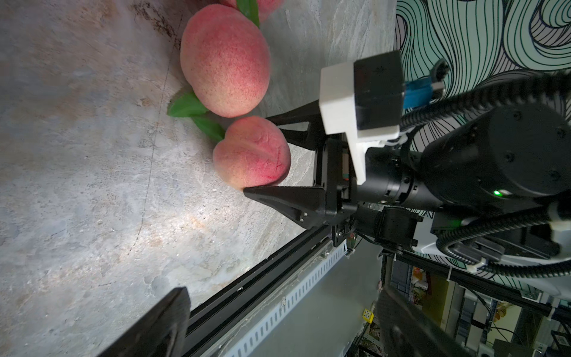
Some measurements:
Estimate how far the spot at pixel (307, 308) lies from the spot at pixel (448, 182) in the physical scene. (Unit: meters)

Approx. 0.377 m

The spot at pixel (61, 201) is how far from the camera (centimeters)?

Approx. 15.1 cm

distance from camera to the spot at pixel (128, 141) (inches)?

Approx. 6.8 in

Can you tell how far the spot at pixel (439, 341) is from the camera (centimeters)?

Approx. 6.2 cm

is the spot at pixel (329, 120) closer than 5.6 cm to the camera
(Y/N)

N

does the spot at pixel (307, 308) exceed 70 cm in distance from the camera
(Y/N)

N

